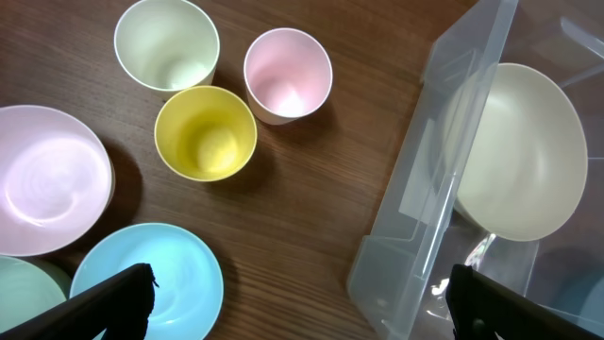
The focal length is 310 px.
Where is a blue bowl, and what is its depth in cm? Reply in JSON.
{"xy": [160, 245], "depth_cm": 30.0}
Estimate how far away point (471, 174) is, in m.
0.364
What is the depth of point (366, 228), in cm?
35.3
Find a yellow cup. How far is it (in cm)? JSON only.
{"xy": [206, 133], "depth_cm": 31.6}
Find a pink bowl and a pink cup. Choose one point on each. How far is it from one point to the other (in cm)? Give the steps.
Pink bowl: pixel (55, 163), depth ≈ 28.3 cm
Pink cup: pixel (288, 72), depth ≈ 32.3 cm
Difference in the image plane ≈ 23.7 cm
Depth difference = 32.3 − 28.3 = 4.0 cm
Distance = √(difference in the image plane² + depth difference²) = √(23.7² + 4.0²) = 24.0 cm
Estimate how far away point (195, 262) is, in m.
0.306
